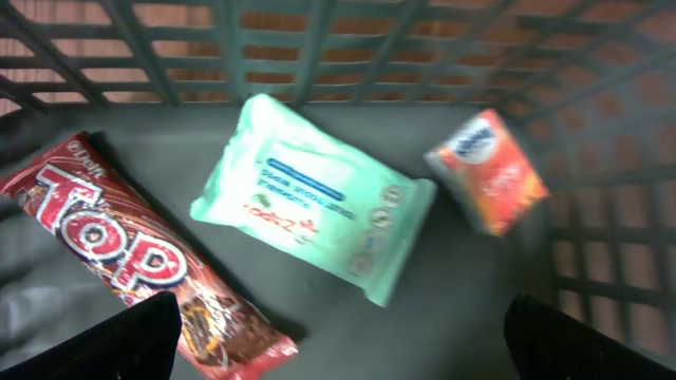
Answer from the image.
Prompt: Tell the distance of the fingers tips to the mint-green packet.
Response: ~11.5 centimetres.

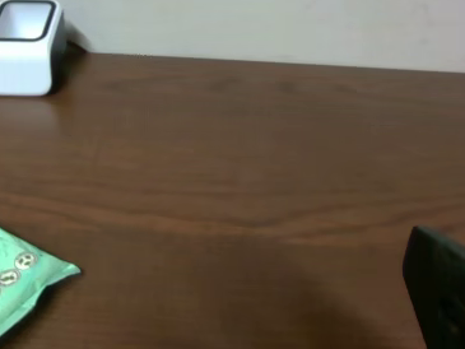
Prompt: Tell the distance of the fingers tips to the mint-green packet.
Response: ~20.1 centimetres.

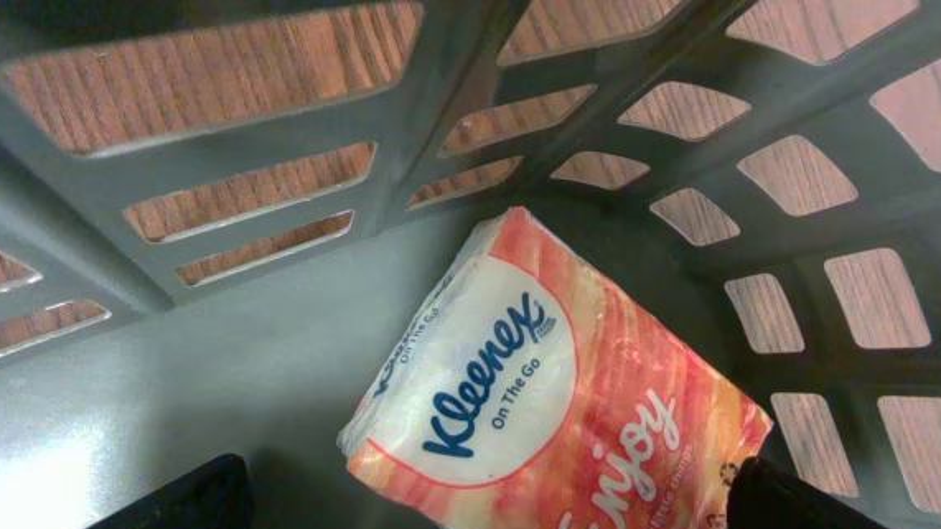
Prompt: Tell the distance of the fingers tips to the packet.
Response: ~1.8 centimetres.

